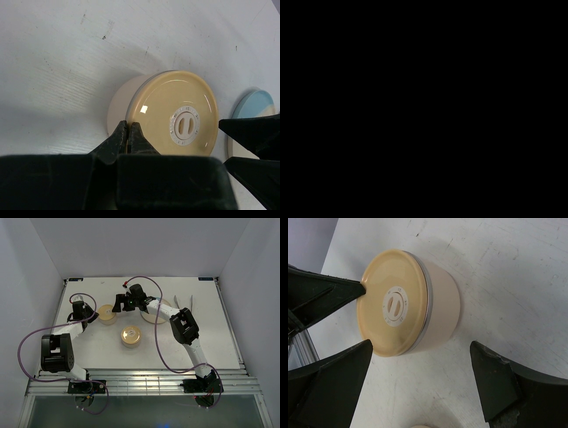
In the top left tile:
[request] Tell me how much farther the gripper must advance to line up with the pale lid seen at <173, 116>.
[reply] 1.7 centimeters
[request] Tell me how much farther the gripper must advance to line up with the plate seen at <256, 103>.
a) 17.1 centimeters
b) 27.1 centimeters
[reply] a
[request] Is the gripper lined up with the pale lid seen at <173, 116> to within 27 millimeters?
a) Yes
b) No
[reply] b
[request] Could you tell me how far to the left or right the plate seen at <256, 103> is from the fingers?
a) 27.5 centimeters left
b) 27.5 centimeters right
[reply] b
